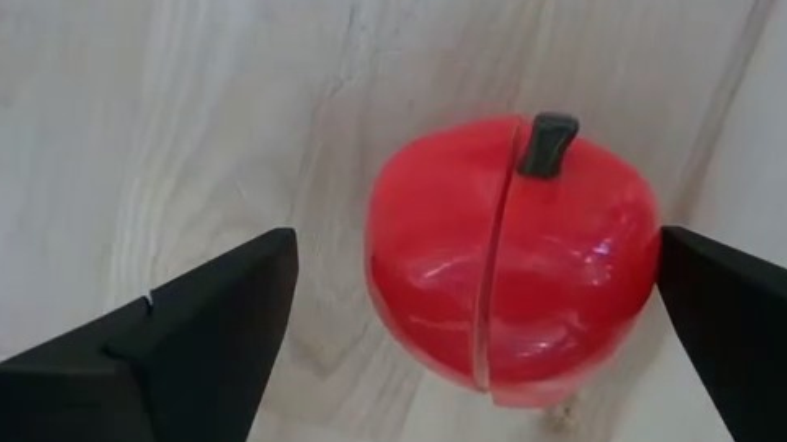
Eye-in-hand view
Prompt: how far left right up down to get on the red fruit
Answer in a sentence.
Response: Along its own axes, the gripper should go toward the red fruit by 0.4 cm to the right and 1.5 cm up.

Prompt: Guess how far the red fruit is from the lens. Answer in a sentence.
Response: The depth of the red fruit is 8.8 cm.

